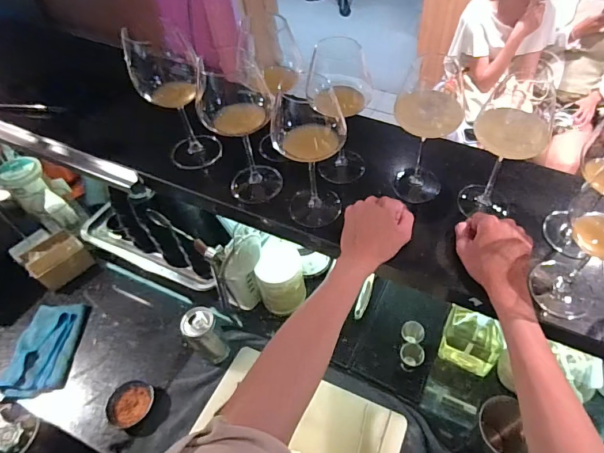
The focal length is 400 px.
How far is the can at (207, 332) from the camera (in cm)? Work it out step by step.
Opposite edges: (191, 308), (217, 364)
Actual size ≈ 11.5 cm
Size in pixels = √((217 − 191)² + (364 − 308)²) = 62 px
Depth = focal length × actual size / size in pixels = 400 × 11.5 / 62 = 74.2 cm
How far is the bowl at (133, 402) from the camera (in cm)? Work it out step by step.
Opposite edges: (106, 403), (153, 403)
Actual size ≈ 8.5 cm
Size in pixels = 153 − 106 = 47 px
Depth = focal length × actual size / size in pixels = 400 × 8.5 / 47 = 72.3 cm
